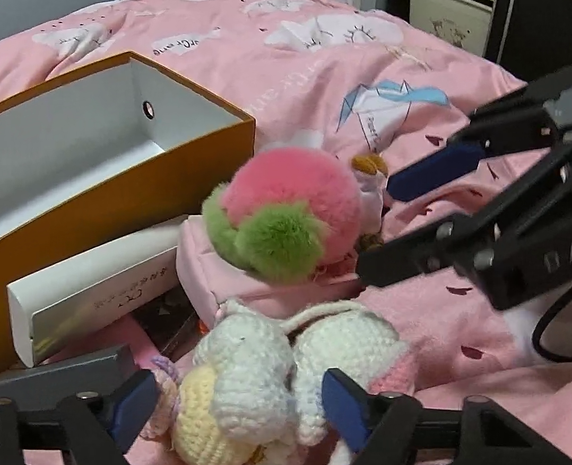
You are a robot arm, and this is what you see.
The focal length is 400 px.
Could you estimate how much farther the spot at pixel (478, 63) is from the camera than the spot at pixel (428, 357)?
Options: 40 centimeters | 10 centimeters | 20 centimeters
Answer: 20 centimeters
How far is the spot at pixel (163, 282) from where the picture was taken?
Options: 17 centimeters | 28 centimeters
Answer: 28 centimeters
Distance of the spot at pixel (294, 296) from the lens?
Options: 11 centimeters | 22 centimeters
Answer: 22 centimeters
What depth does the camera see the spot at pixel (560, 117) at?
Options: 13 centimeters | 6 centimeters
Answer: 13 centimeters
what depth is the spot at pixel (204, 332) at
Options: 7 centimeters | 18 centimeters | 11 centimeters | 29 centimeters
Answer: 29 centimeters
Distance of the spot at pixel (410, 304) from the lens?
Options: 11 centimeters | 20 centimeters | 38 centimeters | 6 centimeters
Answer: 20 centimeters
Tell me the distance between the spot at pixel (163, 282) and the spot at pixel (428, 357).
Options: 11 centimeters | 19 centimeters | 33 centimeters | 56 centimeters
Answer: 19 centimeters
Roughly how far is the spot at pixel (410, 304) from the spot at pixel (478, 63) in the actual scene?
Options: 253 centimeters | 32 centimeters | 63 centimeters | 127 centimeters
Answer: 32 centimeters
